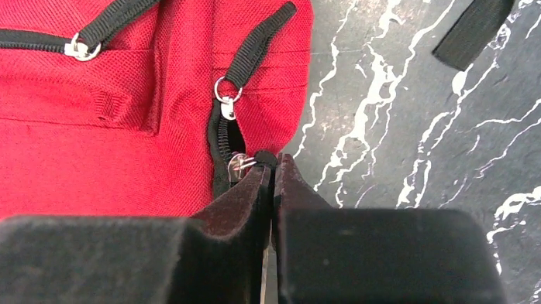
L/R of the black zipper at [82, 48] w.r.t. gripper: Left.
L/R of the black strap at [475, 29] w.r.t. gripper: Right.
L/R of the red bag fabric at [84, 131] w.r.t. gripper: Left.
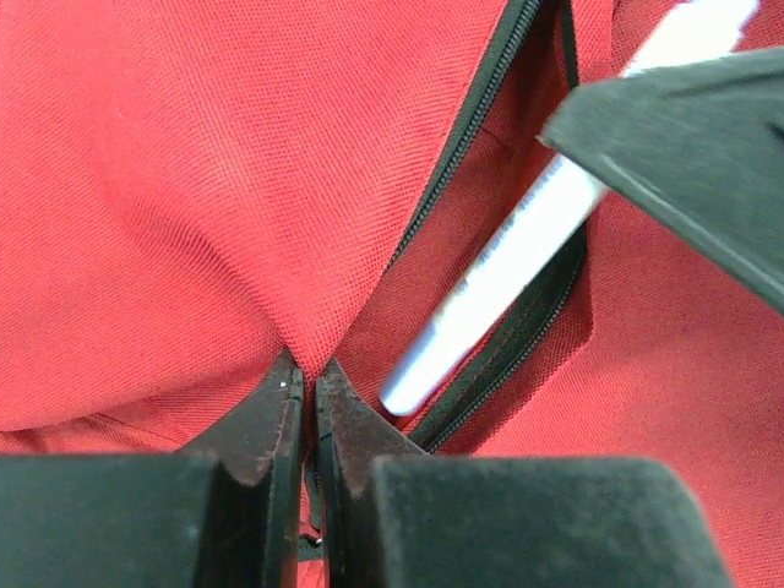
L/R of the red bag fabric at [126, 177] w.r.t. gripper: Left.
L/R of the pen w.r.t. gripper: Right.
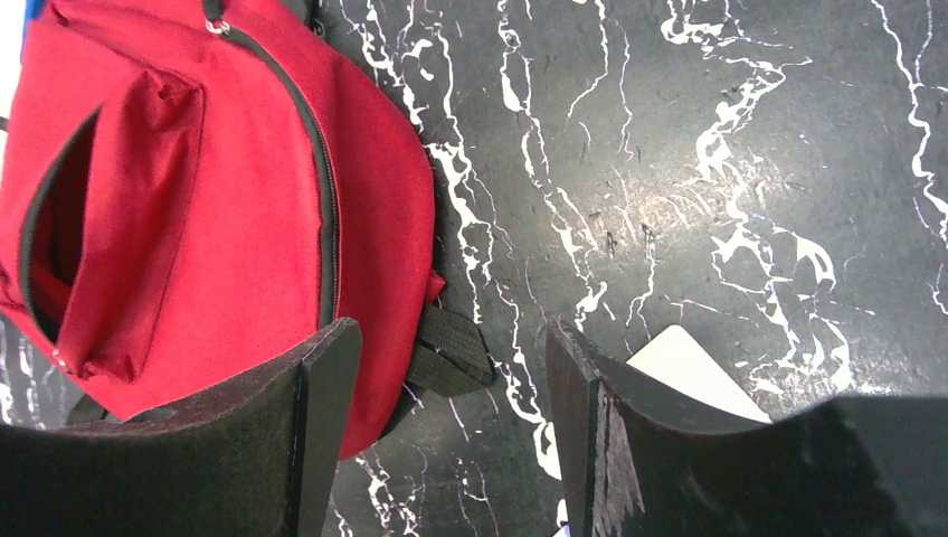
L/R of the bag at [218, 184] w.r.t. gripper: Left.
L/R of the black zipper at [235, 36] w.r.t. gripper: Left.
